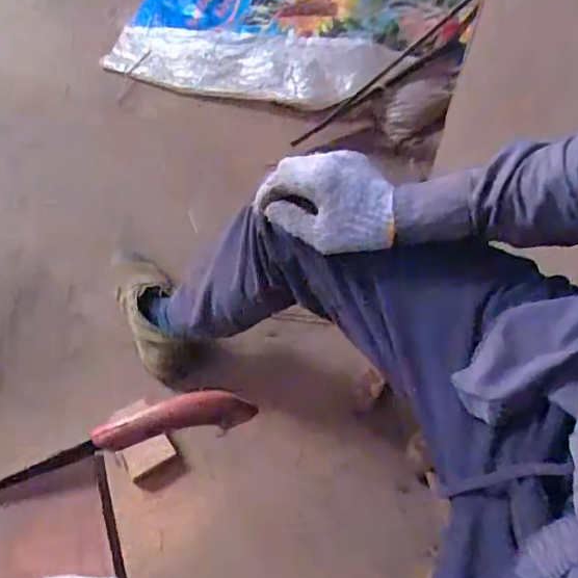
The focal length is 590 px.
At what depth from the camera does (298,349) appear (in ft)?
3.222

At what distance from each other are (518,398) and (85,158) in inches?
48.11

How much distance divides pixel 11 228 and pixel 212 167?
1.748 feet

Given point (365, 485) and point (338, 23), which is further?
point (338, 23)

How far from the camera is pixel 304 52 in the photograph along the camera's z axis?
49.63 inches

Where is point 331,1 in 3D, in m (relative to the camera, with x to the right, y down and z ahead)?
(0.088, -0.630, 1.334)

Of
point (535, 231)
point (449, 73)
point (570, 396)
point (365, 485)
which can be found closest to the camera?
point (570, 396)

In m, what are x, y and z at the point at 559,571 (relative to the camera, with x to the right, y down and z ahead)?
(0.182, 0.192, 0.409)

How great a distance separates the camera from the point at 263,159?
1404 mm

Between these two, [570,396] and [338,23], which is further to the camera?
[338,23]

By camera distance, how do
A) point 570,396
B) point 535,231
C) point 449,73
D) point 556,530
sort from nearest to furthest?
point 556,530 → point 570,396 → point 535,231 → point 449,73

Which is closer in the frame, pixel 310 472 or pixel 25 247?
pixel 310 472

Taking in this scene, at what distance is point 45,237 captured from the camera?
1473 millimetres

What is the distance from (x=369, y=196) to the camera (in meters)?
0.563

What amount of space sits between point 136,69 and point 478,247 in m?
1.045

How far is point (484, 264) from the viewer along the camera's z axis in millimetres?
579

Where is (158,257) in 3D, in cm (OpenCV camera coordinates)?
(-34.7, -8.3, 153.7)

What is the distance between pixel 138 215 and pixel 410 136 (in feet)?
2.230

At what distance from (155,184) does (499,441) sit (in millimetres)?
1139

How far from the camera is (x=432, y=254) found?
0.576m

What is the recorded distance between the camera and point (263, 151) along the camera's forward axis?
1.385m

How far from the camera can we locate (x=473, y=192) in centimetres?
54.1

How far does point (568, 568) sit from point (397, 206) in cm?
31.8
